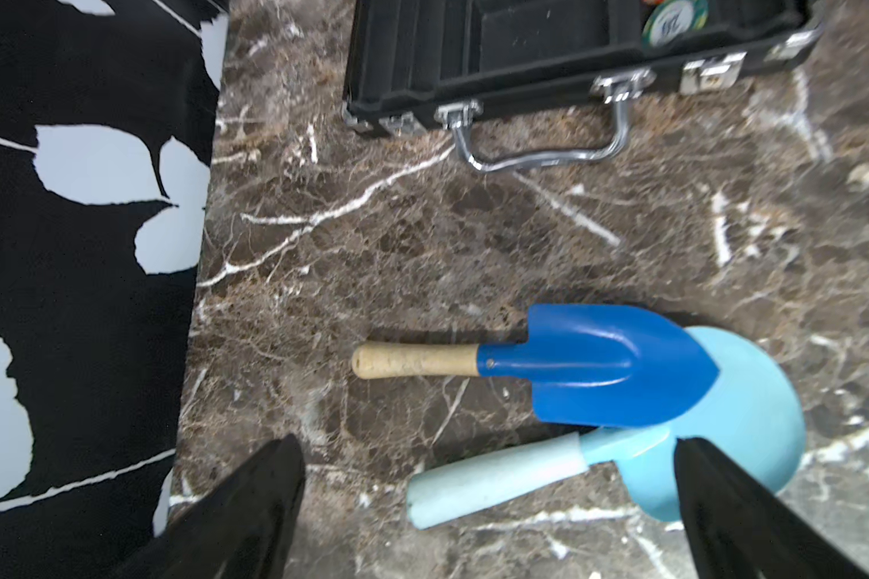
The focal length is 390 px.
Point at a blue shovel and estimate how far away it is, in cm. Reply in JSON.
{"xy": [616, 369], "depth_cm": 19.9}
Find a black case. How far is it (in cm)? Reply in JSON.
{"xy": [508, 37], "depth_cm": 28.5}
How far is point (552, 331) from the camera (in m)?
0.21
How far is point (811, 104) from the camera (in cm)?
21.2
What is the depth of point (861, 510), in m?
0.17
